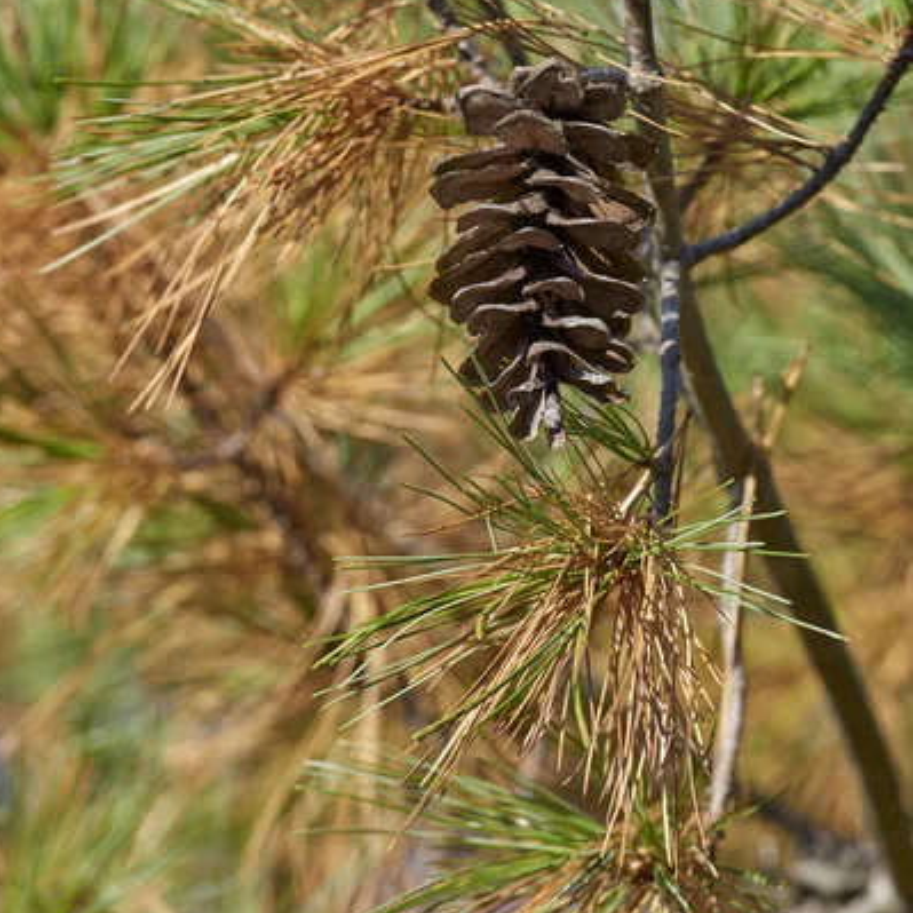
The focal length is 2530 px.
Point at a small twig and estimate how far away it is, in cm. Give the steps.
Pixel: (735, 605)
Edges: (712, 824), (804, 348)
Size in pixels = sqrt((804 - 712)**2 + (824 - 348)**2) = 485 px
Physical size ~ 14.9 cm
Distance = focal length * physical size / size in pixels = 2530 * 14.9 / 485 = 77.7 cm
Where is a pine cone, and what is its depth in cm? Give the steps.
Pixel: (545, 243)
Edges: (550, 60), (550, 440)
Size in pixels = 440 - 60 = 380 px
Physical size ~ 10.0 cm
Distance = focal length * physical size / size in pixels = 2530 * 10.0 / 380 = 66.6 cm
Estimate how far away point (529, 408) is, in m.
0.659
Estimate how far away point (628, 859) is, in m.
0.746
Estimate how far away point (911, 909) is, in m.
0.975
